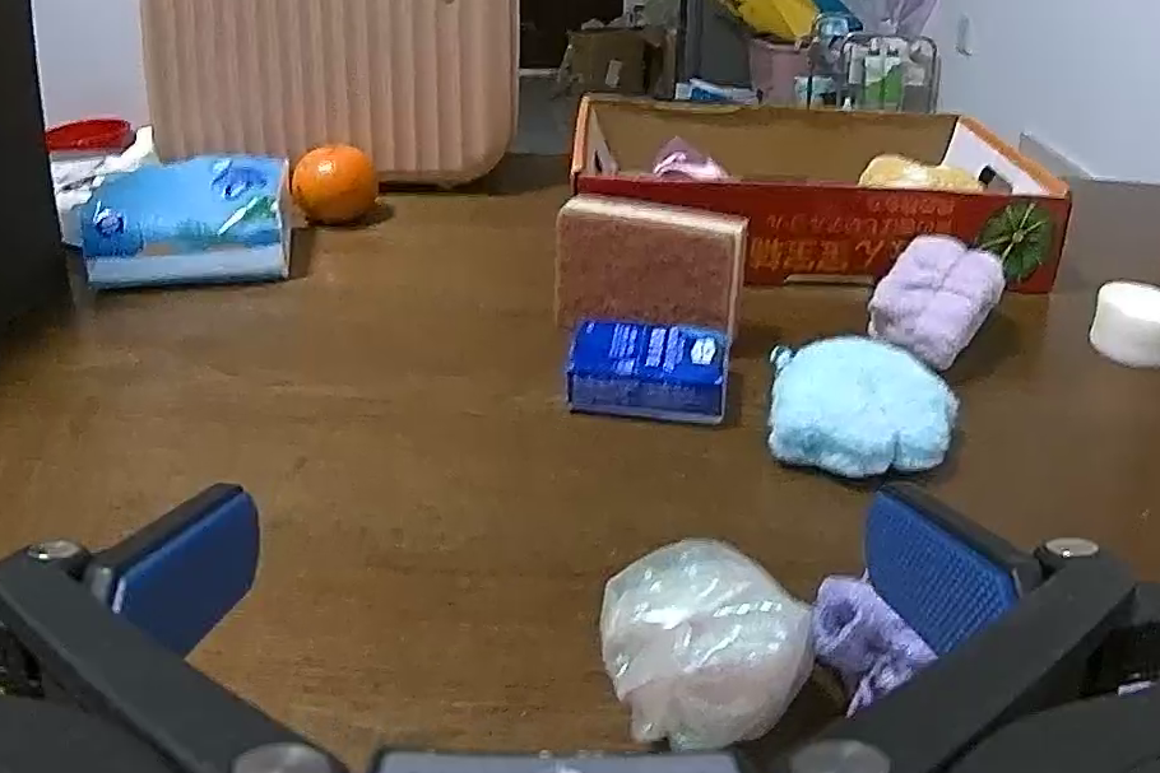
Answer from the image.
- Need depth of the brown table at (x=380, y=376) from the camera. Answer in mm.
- Around 480mm.
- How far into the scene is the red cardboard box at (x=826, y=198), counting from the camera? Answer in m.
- About 0.562m.
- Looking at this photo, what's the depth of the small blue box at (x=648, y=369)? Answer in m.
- Roughly 0.438m.
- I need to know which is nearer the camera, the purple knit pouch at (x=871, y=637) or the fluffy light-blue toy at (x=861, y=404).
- Closer: the purple knit pouch
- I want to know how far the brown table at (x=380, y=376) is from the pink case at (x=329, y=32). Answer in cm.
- About 33.2cm, straight-line.
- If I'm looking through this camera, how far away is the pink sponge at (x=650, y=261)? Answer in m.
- I'd estimate 0.498m.
